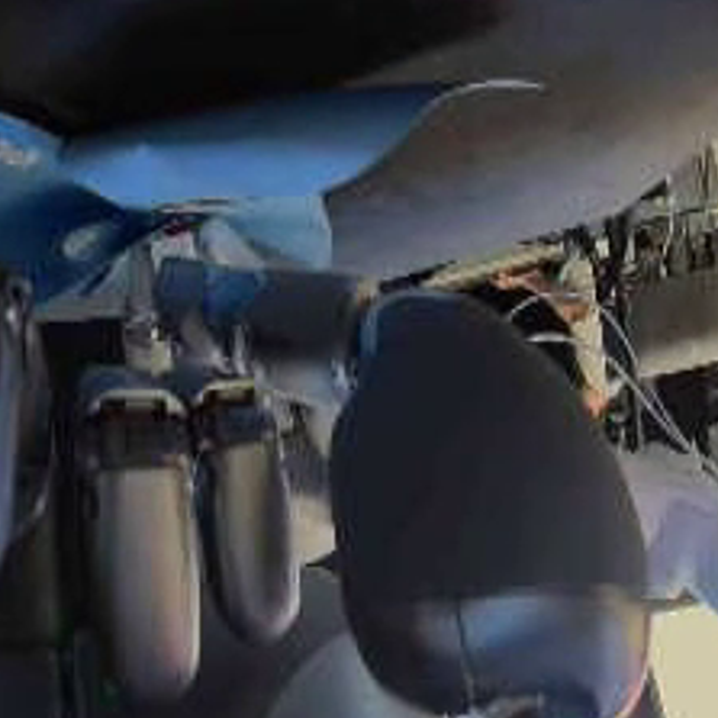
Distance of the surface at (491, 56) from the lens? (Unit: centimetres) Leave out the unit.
13.6

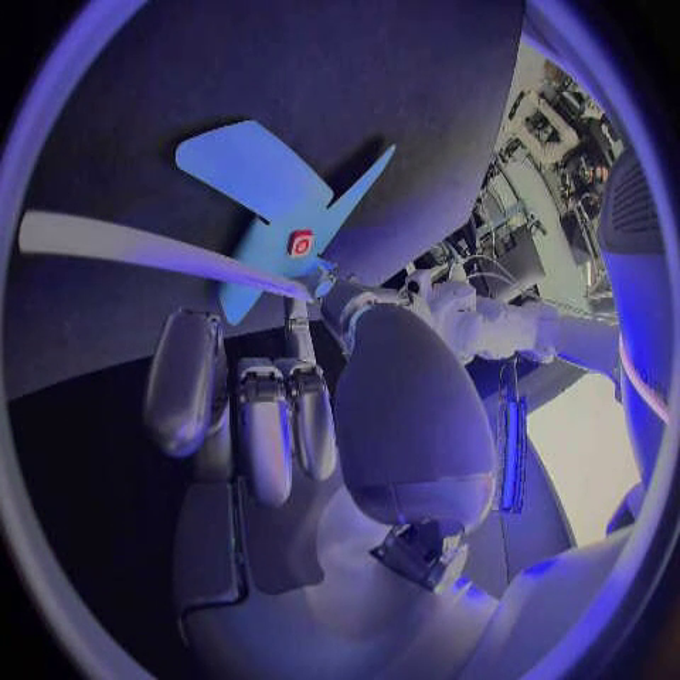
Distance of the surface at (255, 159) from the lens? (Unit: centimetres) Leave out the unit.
10.8

